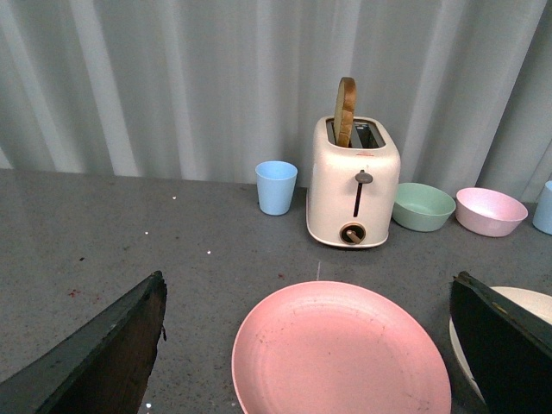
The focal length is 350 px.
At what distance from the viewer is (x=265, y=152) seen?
717mm

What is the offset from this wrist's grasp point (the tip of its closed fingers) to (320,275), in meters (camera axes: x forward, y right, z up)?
(0.418, 0.058, -0.074)

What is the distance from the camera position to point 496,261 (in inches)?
21.89

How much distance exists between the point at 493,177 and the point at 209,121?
0.603 m

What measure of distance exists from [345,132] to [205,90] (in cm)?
30.6

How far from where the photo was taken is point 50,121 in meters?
0.713

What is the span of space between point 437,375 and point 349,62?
50.7 centimetres

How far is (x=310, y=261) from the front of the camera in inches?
21.44

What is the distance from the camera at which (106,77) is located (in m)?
0.654

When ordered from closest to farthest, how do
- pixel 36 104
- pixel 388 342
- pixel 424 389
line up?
pixel 424 389
pixel 388 342
pixel 36 104

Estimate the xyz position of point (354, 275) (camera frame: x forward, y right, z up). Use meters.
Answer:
(0.522, 0.119, -0.096)

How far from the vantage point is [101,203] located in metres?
0.681

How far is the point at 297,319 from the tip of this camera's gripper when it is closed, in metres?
0.361

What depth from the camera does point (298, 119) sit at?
2.317 feet

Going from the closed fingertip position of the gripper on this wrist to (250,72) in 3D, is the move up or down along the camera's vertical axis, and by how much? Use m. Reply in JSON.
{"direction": "up", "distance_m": 0.282}

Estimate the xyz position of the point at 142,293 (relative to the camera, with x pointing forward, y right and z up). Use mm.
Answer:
(85, -33, -20)

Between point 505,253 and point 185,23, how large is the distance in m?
0.679

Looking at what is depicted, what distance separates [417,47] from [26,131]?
837mm

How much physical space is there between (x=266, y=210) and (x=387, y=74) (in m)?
0.346

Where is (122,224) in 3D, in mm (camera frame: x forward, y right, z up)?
(616, -275, -23)

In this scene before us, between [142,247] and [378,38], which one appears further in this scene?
[378,38]

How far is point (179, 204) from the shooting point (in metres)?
0.681

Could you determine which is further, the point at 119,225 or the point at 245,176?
the point at 245,176

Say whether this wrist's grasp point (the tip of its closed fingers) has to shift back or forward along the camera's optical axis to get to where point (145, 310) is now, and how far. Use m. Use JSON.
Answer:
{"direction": "back", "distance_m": 0.018}

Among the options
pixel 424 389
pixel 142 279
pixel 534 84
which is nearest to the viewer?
pixel 424 389

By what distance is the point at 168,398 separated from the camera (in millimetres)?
352

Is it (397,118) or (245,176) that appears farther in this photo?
(245,176)
